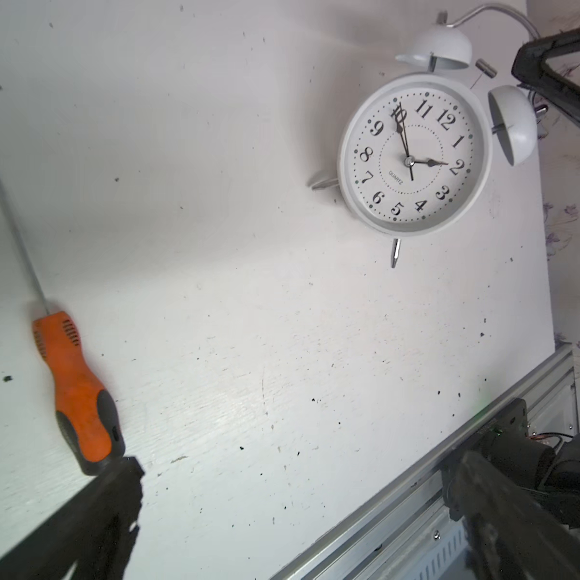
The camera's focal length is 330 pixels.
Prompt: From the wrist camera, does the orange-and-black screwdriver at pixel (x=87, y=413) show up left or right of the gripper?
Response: Left

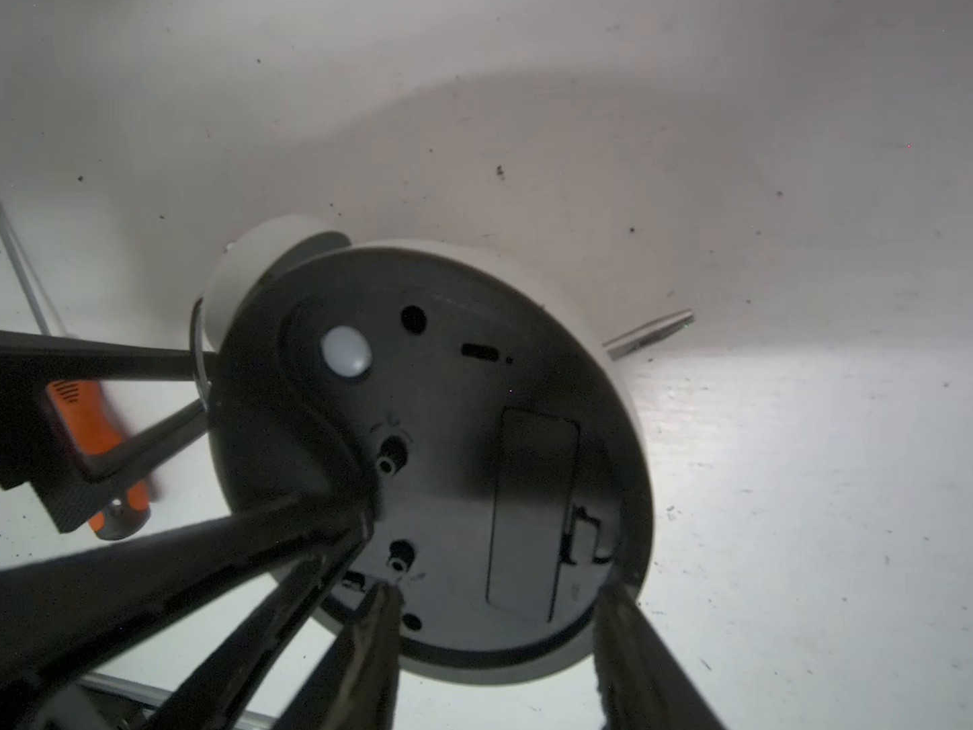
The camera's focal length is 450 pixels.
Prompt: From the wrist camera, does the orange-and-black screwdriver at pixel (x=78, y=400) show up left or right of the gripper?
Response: Left

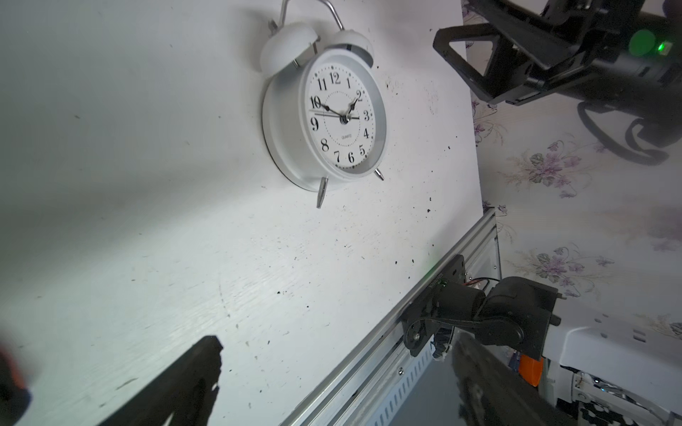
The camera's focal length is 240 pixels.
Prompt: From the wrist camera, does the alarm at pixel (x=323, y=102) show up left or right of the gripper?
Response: Left

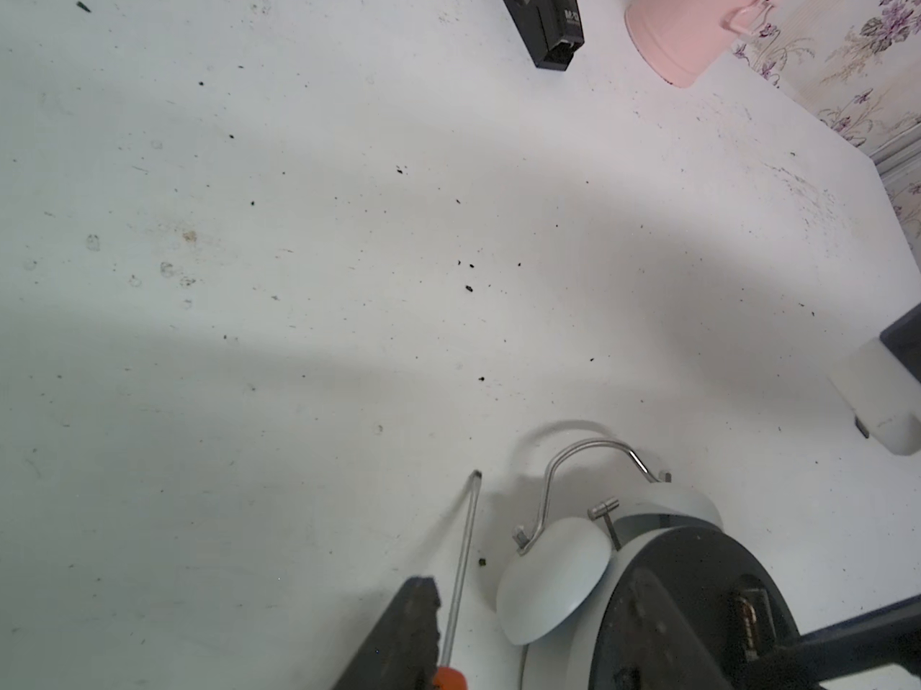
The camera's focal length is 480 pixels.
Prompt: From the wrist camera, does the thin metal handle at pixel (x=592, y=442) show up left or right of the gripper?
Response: Right

